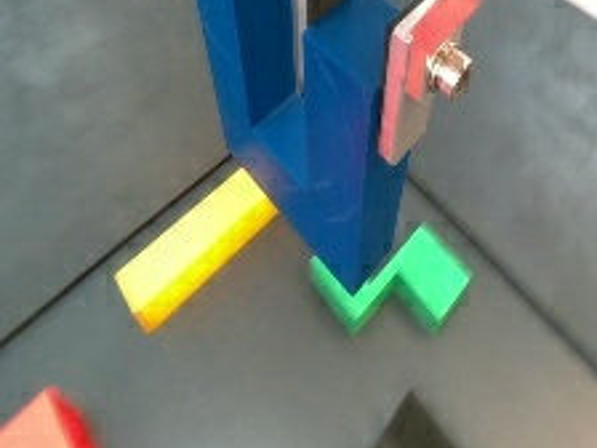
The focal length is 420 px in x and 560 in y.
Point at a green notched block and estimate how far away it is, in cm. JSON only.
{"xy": [430, 278], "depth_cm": 38.3}
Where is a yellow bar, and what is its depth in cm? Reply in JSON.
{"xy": [182, 260], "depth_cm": 37.8}
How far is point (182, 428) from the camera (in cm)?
34.7
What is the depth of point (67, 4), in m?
0.381
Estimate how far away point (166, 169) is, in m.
0.437
